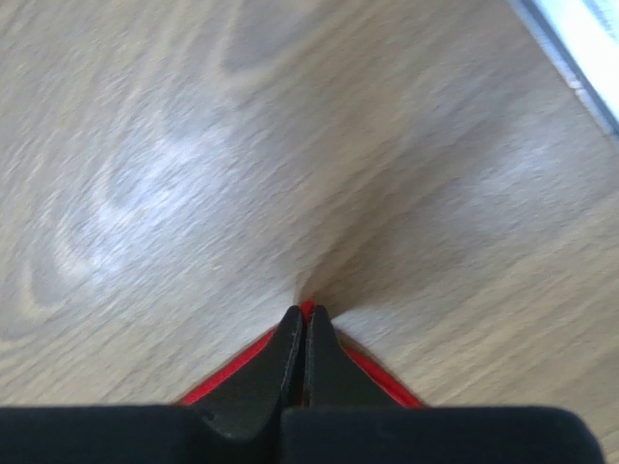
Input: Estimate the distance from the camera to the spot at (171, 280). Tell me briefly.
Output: Roughly 0.15 m from the viewpoint.
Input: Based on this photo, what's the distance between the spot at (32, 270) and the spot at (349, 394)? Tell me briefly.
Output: Looks like 0.12 m.
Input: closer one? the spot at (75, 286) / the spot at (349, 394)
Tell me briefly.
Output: The spot at (349, 394) is closer to the camera.
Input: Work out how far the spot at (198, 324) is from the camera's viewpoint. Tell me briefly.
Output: Around 0.16 m.
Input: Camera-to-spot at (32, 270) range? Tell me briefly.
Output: Its depth is about 0.16 m.
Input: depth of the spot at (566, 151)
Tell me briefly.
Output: Its depth is about 0.13 m.
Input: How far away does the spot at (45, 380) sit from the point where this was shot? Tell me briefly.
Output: 0.17 m from the camera.
